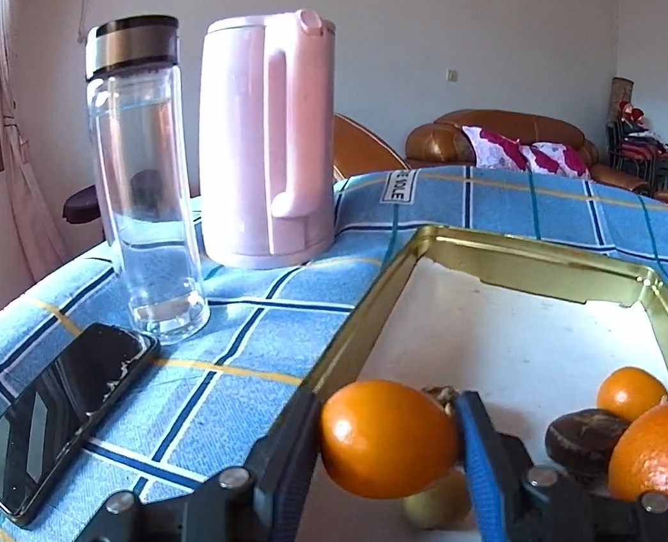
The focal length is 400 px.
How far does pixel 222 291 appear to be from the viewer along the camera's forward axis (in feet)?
1.04

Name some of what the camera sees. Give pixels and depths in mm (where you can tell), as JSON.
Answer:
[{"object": "clear bottle", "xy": [143, 174]}, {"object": "pink kettle", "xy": [268, 139], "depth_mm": 294}, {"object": "blue checked tablecloth", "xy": [528, 200], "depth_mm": 400}, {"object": "gold-rimmed tray", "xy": [528, 261], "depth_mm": 276}, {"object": "black phone", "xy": [60, 418], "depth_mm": 176}, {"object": "pale yellowish fruit", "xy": [438, 504], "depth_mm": 116}]

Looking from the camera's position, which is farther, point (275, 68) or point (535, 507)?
point (275, 68)

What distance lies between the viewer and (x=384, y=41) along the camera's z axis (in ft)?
7.66

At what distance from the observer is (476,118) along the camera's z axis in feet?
8.58

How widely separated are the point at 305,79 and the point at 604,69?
4.67 m

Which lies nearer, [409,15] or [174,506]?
[174,506]

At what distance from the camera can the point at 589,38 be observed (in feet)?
9.57

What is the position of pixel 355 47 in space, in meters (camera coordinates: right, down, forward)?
(0.094, -1.482, 2.287)

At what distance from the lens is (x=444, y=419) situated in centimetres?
9.8

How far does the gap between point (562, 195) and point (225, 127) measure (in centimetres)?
37.1

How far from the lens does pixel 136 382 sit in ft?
0.71

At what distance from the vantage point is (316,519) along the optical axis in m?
0.13

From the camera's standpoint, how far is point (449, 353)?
0.731ft

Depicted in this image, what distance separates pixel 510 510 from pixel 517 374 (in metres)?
0.16

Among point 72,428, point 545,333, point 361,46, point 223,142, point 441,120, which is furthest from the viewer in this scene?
point 441,120

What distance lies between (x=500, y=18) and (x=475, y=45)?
1.342 feet

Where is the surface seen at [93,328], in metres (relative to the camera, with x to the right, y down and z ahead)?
(-0.183, 0.038, 0.252)
